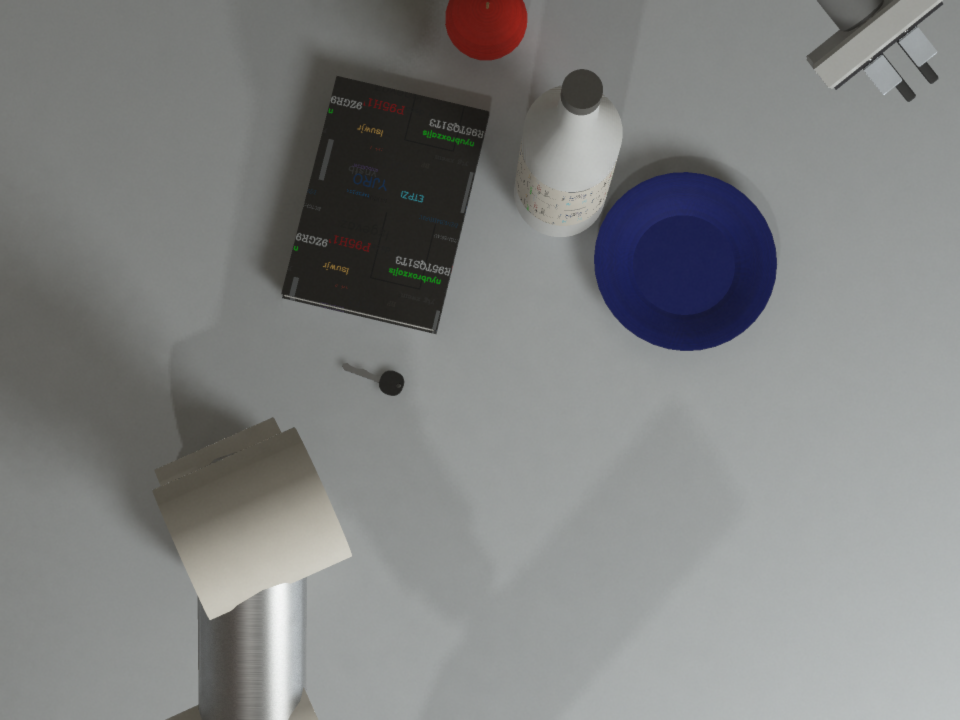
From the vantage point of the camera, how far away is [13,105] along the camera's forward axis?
7.630 ft

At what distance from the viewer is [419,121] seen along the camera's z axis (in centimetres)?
231.5

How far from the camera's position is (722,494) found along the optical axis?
7.479ft

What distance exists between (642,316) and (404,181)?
22.4cm

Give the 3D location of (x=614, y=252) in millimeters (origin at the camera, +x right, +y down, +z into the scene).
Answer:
(110, -88, 2303)

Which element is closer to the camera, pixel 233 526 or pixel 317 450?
pixel 233 526

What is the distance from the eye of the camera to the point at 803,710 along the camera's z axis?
88.50 inches

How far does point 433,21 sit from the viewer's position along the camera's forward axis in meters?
2.349

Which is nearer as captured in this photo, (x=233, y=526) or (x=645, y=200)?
(x=233, y=526)

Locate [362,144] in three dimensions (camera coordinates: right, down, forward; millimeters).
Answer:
(-97, -177, 2310)

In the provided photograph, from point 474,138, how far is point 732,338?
26.9cm

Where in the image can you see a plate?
(685, 261)

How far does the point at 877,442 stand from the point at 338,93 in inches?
20.76

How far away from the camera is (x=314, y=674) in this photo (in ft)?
7.359

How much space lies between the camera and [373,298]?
228.6 cm

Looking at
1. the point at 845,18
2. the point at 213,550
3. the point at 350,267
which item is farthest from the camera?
the point at 350,267

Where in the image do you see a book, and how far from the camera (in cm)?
(385, 205), 230.1 cm

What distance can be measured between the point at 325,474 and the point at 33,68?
42.0 cm

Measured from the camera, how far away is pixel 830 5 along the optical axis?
214.8 centimetres
